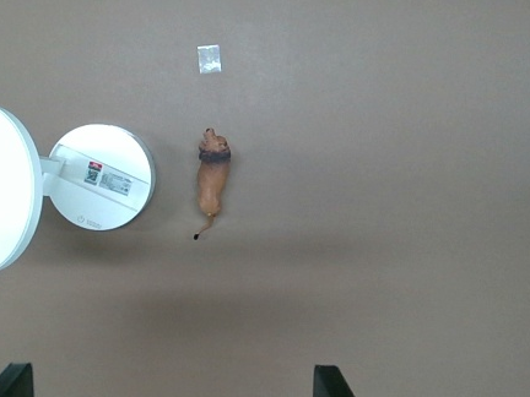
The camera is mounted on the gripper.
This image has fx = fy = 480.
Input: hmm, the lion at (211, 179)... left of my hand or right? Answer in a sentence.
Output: In the photo, the lion at (211, 179) is found to the right of the gripper.
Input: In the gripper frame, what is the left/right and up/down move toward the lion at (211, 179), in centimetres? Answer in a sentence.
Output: The alignment correction needed for the lion at (211, 179) in the tool frame is 1.7 cm right and 5.0 cm up.
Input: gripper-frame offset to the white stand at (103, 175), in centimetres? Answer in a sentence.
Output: The fingertips will meet the white stand at (103, 175) after a gripper-frame move of 10.3 cm left, 5.3 cm up and 36.9 cm forward.
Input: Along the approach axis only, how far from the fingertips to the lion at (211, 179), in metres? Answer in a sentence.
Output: Moving straight along its axis, the tool tip reaches the level of the lion at (211, 179) after 0.341 m.
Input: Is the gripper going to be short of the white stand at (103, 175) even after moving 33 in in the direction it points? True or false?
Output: False
